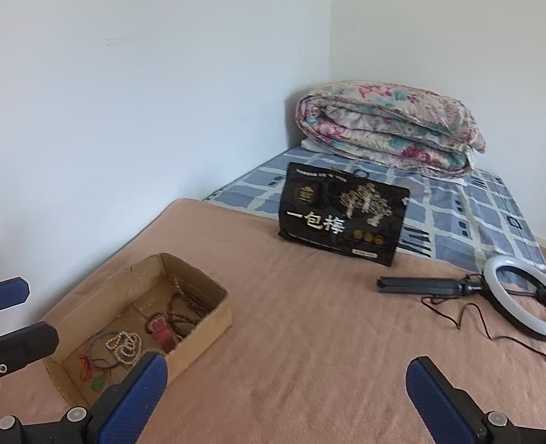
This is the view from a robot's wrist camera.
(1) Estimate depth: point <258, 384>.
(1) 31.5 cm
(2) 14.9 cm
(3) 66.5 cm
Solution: (1)
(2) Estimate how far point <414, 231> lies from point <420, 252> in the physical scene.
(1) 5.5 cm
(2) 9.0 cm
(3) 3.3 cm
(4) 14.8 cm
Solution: (2)
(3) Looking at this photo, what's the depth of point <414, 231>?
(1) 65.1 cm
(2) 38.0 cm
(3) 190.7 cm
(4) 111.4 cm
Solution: (1)
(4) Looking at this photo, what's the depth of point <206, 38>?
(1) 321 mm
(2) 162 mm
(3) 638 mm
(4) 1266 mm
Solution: (3)
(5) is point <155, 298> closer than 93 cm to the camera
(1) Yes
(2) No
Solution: (1)
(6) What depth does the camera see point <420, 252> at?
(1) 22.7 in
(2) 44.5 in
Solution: (1)
